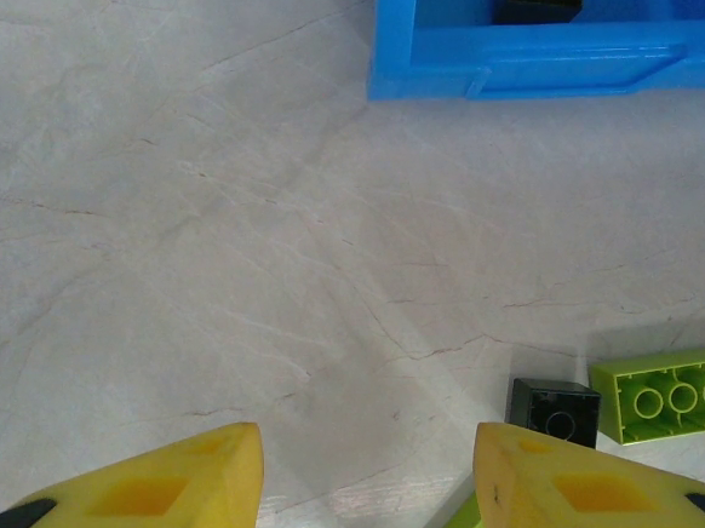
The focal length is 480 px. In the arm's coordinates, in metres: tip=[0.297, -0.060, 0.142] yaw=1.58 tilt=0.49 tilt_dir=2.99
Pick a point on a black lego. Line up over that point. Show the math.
Black lego: at (552, 411)
Going straight down, the gripper lands at: (342, 355)
Offset right in the picture ~ 0.089 m
Offset up in the picture ~ -0.023 m
Picture right, in the arm's axes = (cos(yaw), sin(yaw)) = (cos(1.58), sin(1.58)) = (-0.009, 1.000)
Picture up, in the arm's axes = (-sin(yaw), cos(yaw)) = (-1.000, -0.009)
Move = offset right * picture right + offset up * picture up = 0.089 * (-0.009, 1.000) + (-0.023) * (-1.000, -0.009) = (0.022, 0.089) m
New position = tip + move = (0.297, -0.060) + (0.022, 0.089) = (0.319, 0.029) m
Length of the move = sqrt(0.022**2 + 0.089**2) = 0.092 m
Lined up already (within 0.02 m)? 0.092 >= 0.02, so no
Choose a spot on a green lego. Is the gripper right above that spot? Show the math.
Green lego: at (674, 395)
Going straight down, the gripper lands at: (342, 355)
Offset right in the picture ~ 0.150 m
Offset up in the picture ~ -0.020 m
Picture right, in the arm's axes = (cos(yaw), sin(yaw)) = (cos(1.58), sin(1.58)) = (-0.009, 1.000)
Picture up, in the arm's axes = (-sin(yaw), cos(yaw)) = (-1.000, -0.009)
Move = offset right * picture right + offset up * picture up = 0.150 * (-0.009, 1.000) + (-0.020) * (-1.000, -0.009) = (0.019, 0.150) m
New position = tip + move = (0.297, -0.060) + (0.019, 0.150) = (0.316, 0.090) m
Length of the move = sqrt(0.019**2 + 0.150**2) = 0.151 m
Lined up (within 0.02 m)? 0.151 >= 0.02, so no
